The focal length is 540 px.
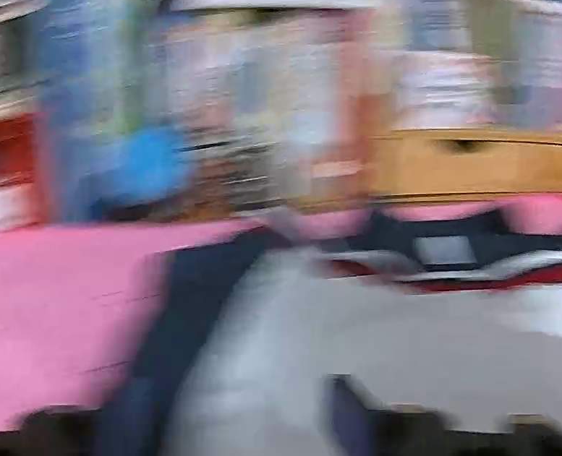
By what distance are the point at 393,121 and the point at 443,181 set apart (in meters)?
0.098

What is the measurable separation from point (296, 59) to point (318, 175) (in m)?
0.136

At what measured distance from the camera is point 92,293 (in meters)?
0.399

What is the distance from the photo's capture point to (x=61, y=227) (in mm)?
518

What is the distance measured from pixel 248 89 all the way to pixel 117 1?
177mm

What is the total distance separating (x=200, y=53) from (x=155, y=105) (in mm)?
75

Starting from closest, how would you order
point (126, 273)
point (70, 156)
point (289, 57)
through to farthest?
point (126, 273) < point (70, 156) < point (289, 57)

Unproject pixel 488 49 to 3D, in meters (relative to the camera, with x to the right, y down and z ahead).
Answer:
(0.286, -0.245, 0.675)

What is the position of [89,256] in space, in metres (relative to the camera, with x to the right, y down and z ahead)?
(-0.171, 0.024, 0.462)

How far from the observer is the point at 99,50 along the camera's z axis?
19.46 inches

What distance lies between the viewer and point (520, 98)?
26.99 inches

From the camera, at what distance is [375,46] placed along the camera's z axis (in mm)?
620

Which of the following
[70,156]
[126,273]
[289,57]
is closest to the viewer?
[126,273]

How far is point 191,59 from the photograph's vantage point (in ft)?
1.809

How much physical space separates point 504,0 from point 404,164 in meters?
0.292

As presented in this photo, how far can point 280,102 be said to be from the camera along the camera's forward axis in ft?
1.996

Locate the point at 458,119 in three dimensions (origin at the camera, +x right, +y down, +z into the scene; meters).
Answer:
(0.219, -0.134, 0.633)

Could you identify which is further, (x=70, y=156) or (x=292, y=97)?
(x=292, y=97)

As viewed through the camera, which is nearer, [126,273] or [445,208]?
[126,273]

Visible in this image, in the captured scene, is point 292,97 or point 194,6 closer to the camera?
point 194,6

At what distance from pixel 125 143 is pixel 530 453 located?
50.1 centimetres

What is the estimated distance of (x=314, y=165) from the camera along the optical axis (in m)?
0.617

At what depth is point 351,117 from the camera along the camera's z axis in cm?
61.2
